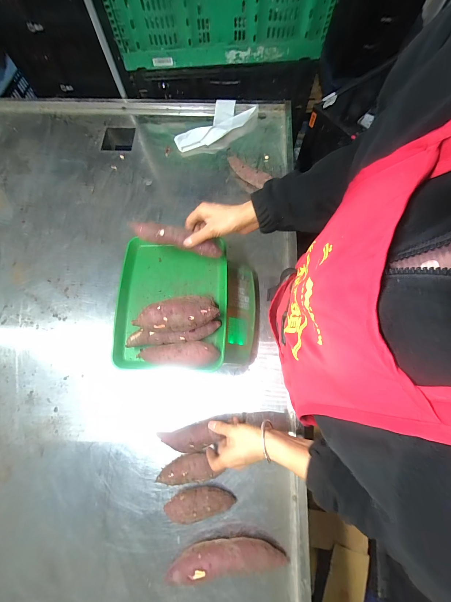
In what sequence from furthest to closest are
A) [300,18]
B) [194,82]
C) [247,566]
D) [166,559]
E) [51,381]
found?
[194,82] > [300,18] > [51,381] > [166,559] > [247,566]

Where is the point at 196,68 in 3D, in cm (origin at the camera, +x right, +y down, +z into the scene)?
(-8.8, -70.4, 75.1)

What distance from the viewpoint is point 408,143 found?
0.176m

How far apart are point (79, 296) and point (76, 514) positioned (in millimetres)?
466

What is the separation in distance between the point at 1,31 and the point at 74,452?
5.027 ft

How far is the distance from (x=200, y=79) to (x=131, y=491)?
44.88 inches

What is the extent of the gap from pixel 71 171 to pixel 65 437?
73.0 centimetres

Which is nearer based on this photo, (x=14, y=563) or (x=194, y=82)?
(x=14, y=563)

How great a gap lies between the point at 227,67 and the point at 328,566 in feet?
5.098

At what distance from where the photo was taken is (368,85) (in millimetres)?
945

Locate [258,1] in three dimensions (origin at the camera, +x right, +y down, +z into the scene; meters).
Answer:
(0.087, -0.779, 0.644)

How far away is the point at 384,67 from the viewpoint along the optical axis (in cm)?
92.5

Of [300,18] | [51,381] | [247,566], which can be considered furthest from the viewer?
[300,18]

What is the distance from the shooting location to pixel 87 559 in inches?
18.54

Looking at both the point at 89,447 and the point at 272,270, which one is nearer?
the point at 89,447

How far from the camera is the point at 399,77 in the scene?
21.8 cm

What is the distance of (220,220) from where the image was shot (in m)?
0.436

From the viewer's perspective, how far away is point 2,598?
18.28 inches

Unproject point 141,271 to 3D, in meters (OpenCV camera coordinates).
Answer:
(-0.181, -0.065, 0.537)

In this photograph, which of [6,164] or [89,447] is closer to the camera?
[89,447]

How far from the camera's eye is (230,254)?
2.203ft

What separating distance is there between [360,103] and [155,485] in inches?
57.30

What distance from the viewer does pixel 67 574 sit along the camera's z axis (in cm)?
46.4
